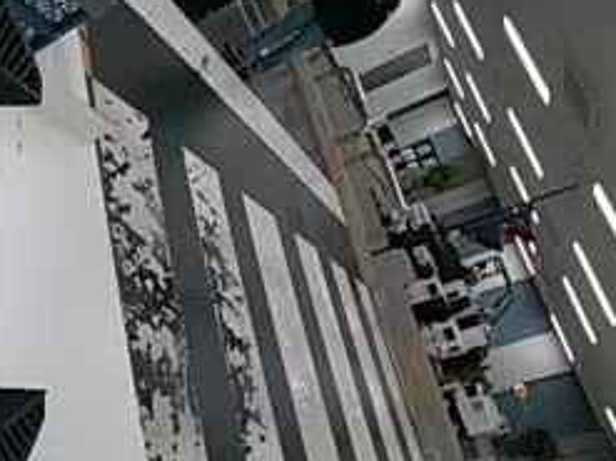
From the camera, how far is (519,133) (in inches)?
348.13

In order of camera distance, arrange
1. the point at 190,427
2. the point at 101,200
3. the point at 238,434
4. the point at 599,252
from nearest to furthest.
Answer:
the point at 101,200
the point at 190,427
the point at 238,434
the point at 599,252

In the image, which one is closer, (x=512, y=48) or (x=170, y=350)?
(x=170, y=350)

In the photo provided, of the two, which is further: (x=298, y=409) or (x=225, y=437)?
(x=298, y=409)

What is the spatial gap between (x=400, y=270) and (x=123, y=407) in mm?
6466

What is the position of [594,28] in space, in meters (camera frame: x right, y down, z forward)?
(2.247, -1.600, 4.614)

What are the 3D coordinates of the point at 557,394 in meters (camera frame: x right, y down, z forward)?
(5.746, 3.856, 13.247)

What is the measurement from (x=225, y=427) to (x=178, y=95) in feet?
6.34

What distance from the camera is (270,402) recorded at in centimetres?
279.0

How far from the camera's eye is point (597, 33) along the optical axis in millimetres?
4620

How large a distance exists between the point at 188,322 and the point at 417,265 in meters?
7.25

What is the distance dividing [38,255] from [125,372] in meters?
0.17

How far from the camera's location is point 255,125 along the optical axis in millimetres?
4577

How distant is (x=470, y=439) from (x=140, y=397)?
27.332 feet

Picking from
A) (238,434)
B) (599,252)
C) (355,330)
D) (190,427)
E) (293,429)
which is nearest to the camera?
(190,427)

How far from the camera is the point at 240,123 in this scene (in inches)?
164.08

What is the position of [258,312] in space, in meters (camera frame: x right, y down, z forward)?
(-0.293, 0.472, 3.079)

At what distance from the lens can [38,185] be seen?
581 millimetres

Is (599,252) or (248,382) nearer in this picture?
(248,382)

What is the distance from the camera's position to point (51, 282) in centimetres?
54.2

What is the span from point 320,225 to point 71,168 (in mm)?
4860

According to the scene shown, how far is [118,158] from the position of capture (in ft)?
7.40

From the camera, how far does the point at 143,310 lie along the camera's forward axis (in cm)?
201.0
